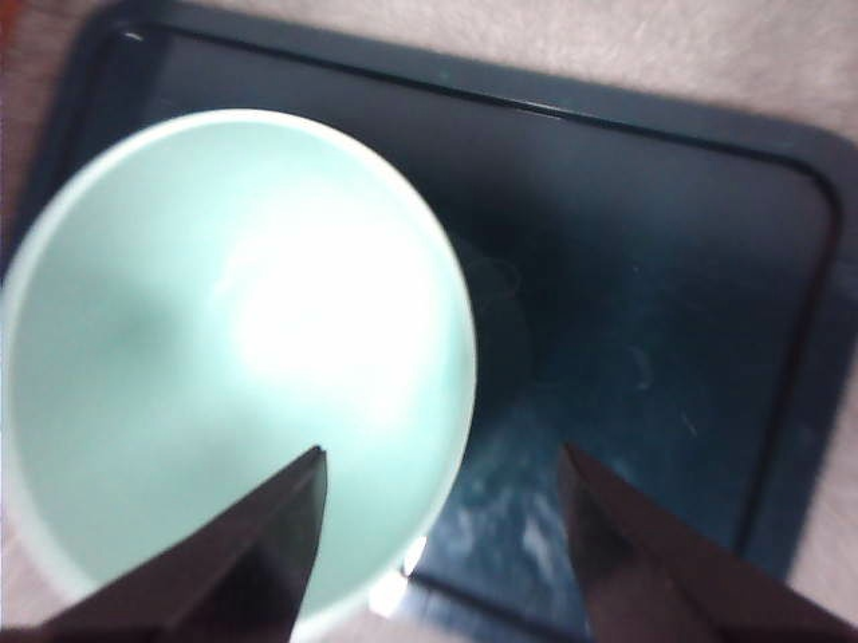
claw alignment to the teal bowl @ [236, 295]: left 0.066 m, then up 0.009 m
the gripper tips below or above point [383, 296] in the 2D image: below
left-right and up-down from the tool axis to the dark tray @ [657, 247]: right 0.061 m, then up 0.029 m
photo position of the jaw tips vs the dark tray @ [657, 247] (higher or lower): lower
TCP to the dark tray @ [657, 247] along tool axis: 0.063 m
